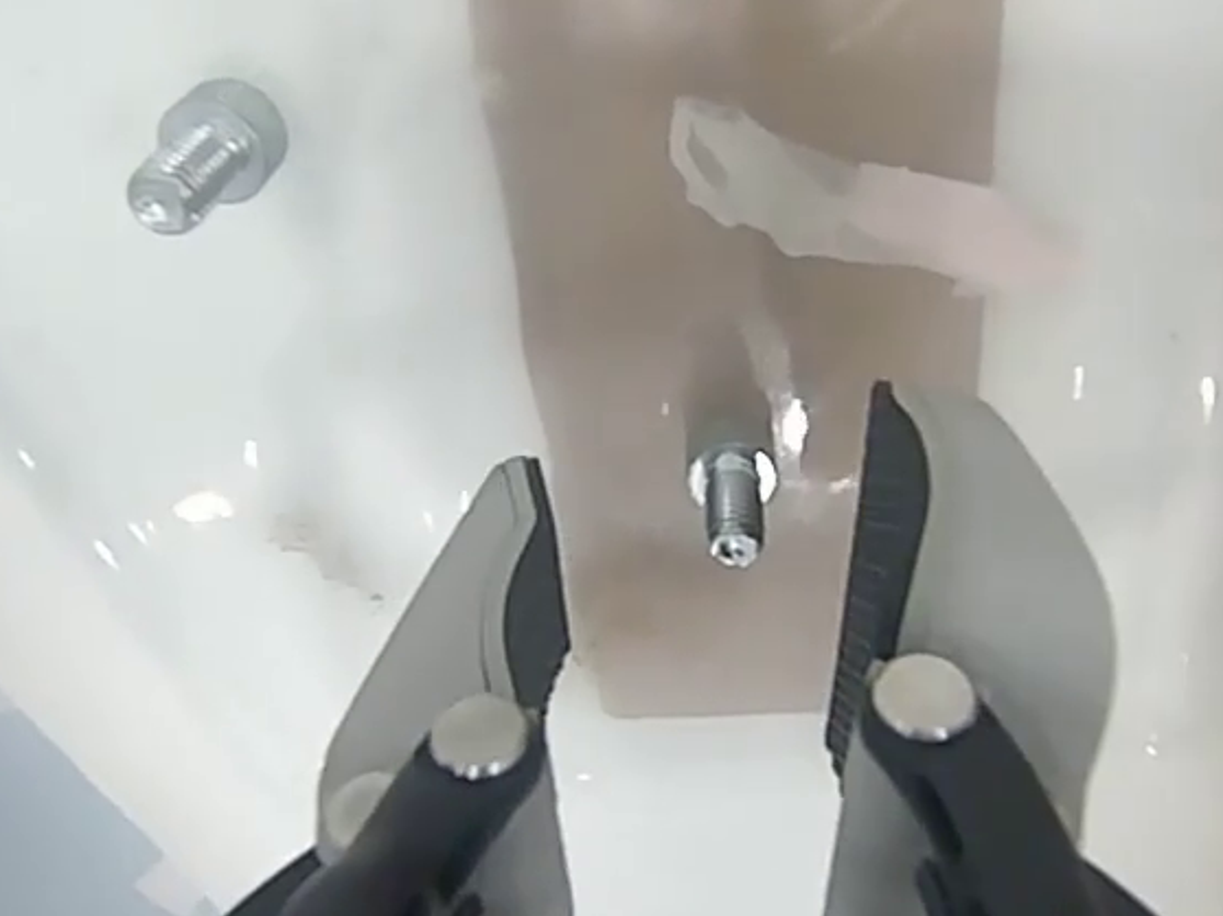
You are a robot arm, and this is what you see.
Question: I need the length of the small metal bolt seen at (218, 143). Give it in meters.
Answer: 0.020 m, roughly.

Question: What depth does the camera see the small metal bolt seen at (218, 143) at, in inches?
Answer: The depth is 4.7 in.

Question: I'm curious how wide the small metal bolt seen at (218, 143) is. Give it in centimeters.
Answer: 1.3 cm, roughly.

